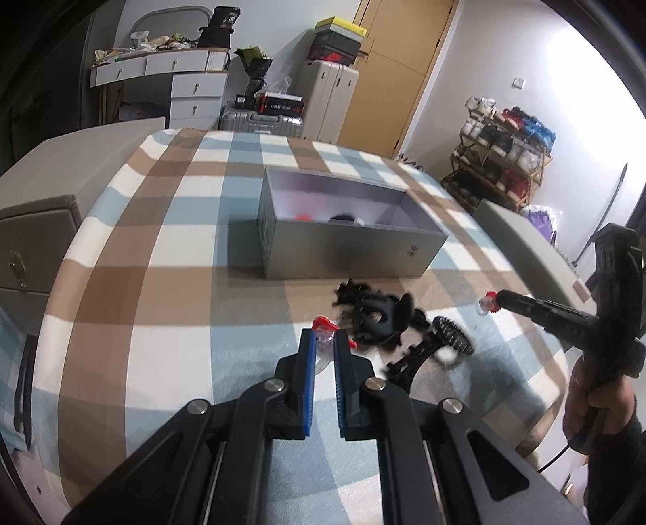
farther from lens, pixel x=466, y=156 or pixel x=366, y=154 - pixel x=466, y=156
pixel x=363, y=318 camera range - 17.9 cm
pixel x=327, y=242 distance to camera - 20.1 cm
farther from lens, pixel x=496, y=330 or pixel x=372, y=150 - pixel x=372, y=150
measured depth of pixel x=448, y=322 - 21.2 cm
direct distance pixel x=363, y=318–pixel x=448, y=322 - 9.6 cm
